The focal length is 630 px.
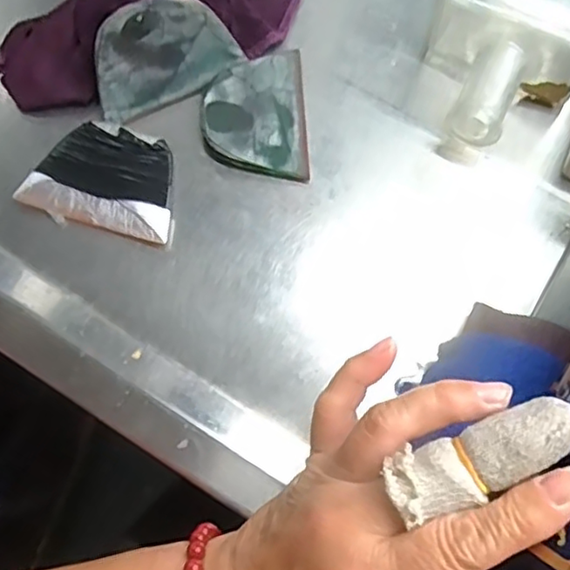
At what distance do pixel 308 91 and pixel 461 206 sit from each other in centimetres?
11.3

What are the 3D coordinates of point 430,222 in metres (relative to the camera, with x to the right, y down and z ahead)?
(0.082, -0.035, 0.356)

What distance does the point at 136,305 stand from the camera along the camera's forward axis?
0.34 metres

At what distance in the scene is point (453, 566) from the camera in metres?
0.20

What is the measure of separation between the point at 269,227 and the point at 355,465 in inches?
6.41

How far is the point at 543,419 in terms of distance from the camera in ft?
0.68

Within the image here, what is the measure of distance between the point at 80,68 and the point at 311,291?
18.8 centimetres

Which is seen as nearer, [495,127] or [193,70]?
[495,127]

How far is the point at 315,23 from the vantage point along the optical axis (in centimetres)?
39.8

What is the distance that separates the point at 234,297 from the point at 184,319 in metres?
0.03

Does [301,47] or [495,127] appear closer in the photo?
[495,127]

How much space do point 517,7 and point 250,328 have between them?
224mm

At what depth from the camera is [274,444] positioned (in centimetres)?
31.4

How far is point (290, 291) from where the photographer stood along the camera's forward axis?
13.43 inches

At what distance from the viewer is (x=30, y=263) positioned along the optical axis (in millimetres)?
353

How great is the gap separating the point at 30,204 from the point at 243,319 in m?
0.14

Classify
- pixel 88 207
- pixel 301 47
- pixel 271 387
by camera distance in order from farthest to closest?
pixel 301 47, pixel 88 207, pixel 271 387

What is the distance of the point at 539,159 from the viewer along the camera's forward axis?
0.37 m

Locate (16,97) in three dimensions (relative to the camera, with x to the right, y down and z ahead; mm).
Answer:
(-155, -108, 382)

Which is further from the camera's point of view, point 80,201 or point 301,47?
point 301,47

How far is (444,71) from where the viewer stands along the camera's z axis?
38.8 cm

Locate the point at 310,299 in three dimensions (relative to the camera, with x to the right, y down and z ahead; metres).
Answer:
(0.014, 0.008, 0.339)

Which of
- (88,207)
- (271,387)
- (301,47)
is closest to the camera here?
(271,387)
